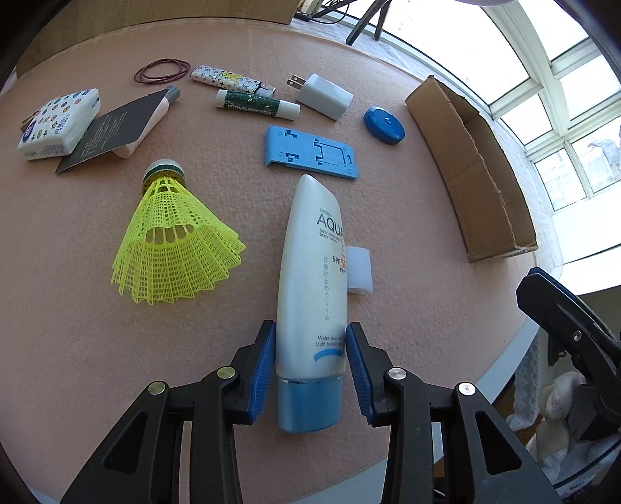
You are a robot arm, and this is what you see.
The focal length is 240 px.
Given the surface at [425, 103] and the surface at [449, 283], return the one farther from the camera. Tell me briefly.
It would be the surface at [425, 103].
how far away is the surface at [230, 369] from the camera in this shot
Measure in inches. Tell me briefly.
Somewhere near 3.1 in.
Which is nearer to the camera, would you say: the surface at [294, 59] or the surface at [360, 460]? Tell me briefly.
That's the surface at [360, 460].
Is distance camera to the surface at [287, 159] smaller than 4.5 in?
No.
Roughly how far is the surface at [230, 369] from the surface at [449, 283] in the actual scene (inches)? Tell me briefly.
About 8.3 in, straight-line.
What is the depth value of the surface at [441, 126] (inches)? Tell me briefly.
About 9.1 in from the camera.
dist the surface at [441, 126] to the surface at [425, 103] (inches)? Tell me briefly.
I'd say 1.8 in.
